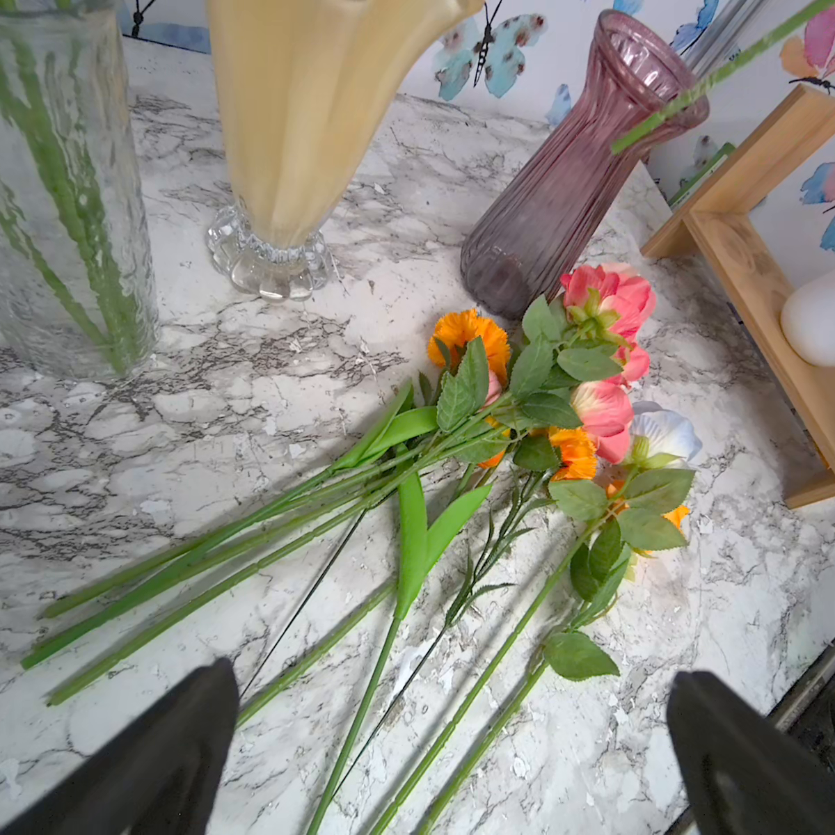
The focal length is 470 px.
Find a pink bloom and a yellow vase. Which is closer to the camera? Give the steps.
Pink bloom: pixel (600, 401), depth ≈ 37.0 cm
Yellow vase: pixel (312, 62), depth ≈ 21.2 cm
Depths: 21.2 < 37.0
Closer: yellow vase
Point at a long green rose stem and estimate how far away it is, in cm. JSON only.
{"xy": [558, 575], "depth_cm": 36.2}
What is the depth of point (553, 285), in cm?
44.0
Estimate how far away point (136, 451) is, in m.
0.28
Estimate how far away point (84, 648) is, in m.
0.24
